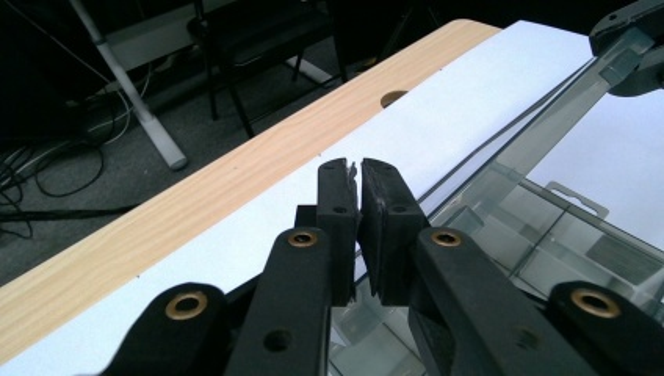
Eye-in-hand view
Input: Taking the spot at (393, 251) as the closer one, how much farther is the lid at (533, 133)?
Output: approx. 5.3 cm
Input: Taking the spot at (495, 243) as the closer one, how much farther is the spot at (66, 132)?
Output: approx. 110.7 cm
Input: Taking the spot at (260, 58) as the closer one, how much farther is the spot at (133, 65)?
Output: approx. 31.5 cm
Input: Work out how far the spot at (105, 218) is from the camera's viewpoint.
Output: approx. 117.4 cm
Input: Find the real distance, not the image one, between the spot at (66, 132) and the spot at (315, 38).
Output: approx. 108.0 cm
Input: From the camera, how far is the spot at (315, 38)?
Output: approx. 110.0 cm
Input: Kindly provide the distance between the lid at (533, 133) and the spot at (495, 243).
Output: approx. 13.7 cm
